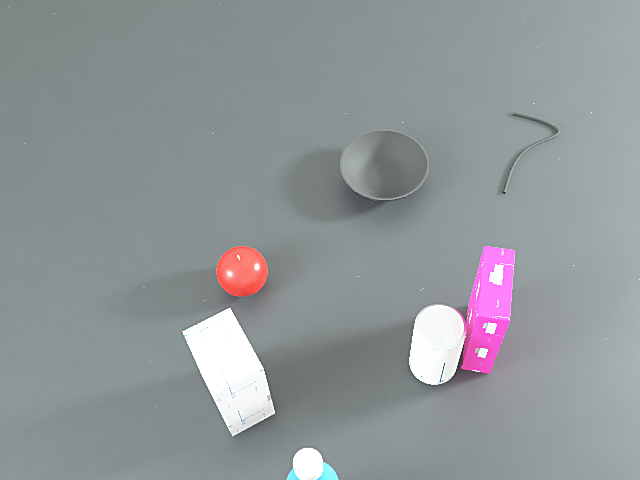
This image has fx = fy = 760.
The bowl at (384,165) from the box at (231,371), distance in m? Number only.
0.494

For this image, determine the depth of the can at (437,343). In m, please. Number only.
0.958

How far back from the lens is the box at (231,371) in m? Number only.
0.910

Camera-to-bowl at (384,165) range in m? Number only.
1.258

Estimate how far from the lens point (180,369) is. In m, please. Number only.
1.084

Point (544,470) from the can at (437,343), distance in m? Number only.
0.224

